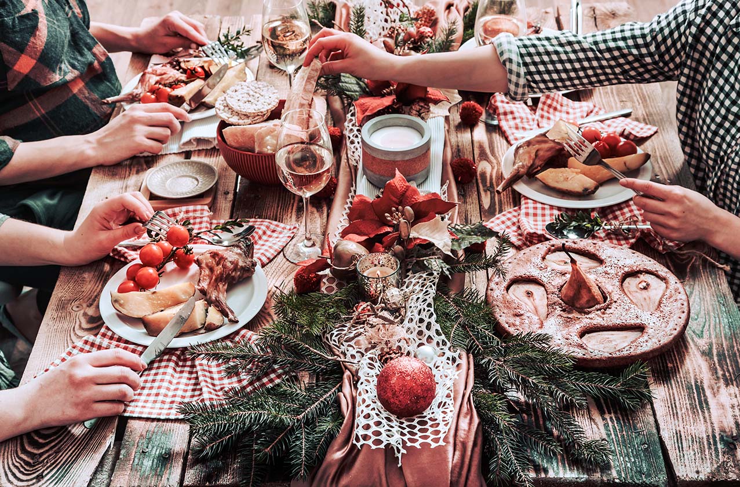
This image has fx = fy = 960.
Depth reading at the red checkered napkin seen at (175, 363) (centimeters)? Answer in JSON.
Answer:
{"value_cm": 128}
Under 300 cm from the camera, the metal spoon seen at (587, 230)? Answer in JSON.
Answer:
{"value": true}
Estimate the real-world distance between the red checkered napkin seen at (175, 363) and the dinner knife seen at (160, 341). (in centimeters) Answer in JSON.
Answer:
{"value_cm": 3}
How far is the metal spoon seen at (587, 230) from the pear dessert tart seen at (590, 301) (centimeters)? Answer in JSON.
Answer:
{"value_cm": 19}
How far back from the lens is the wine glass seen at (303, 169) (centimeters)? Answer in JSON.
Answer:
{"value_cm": 137}
